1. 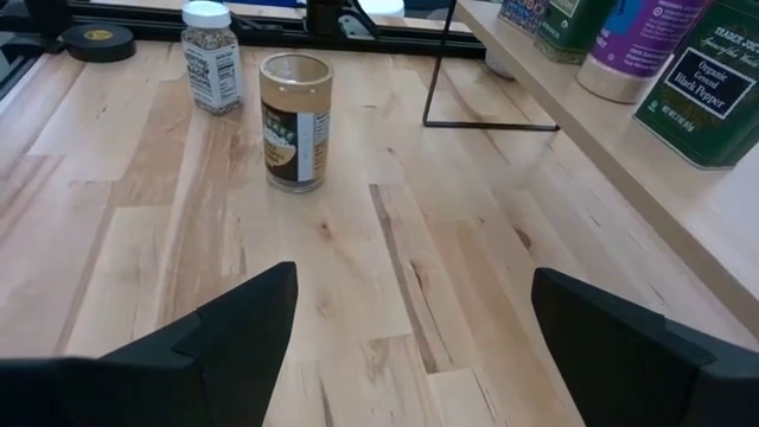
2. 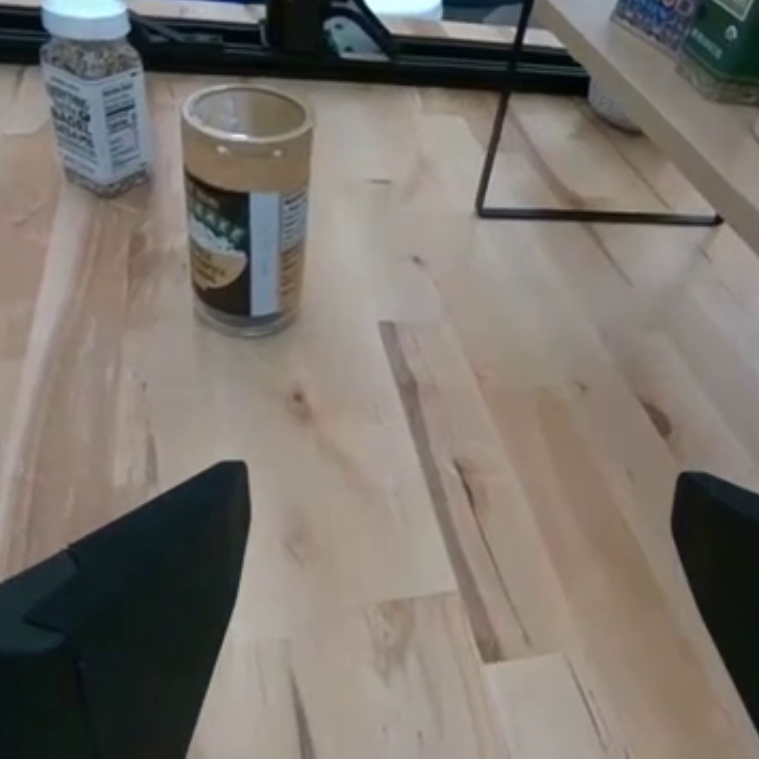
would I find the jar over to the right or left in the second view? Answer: left
